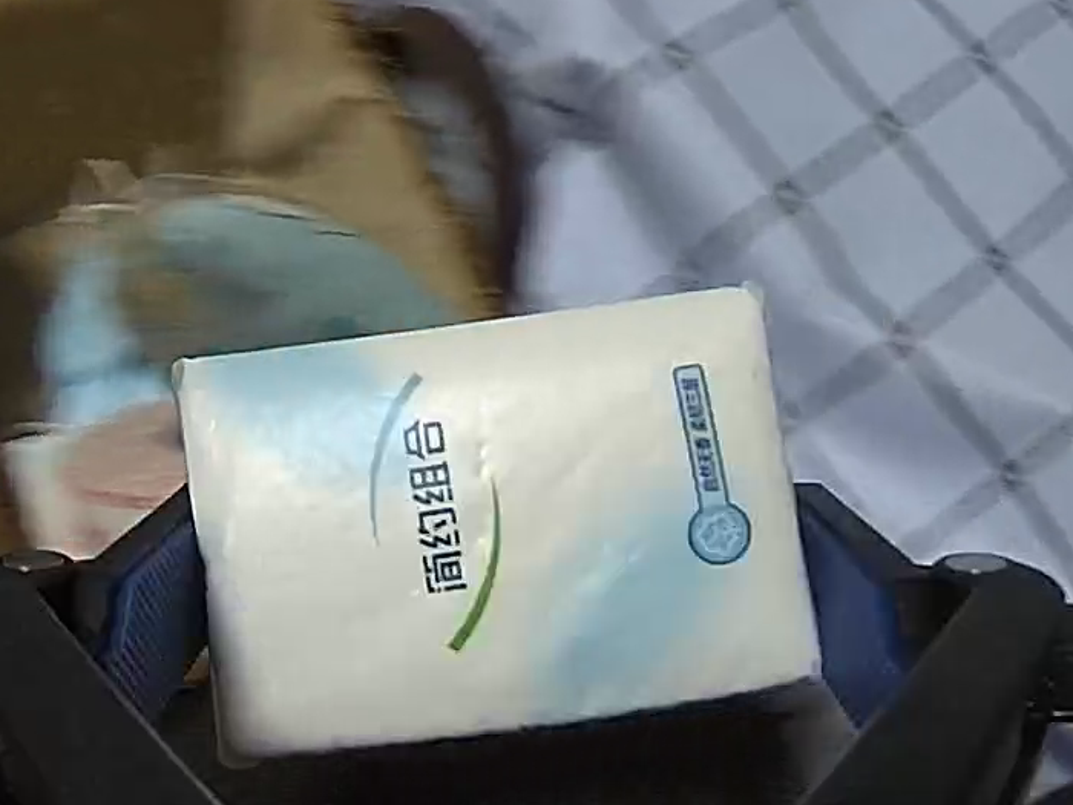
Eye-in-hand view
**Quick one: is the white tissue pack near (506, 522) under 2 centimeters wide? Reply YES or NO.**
NO

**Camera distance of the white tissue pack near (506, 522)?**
4.8 inches

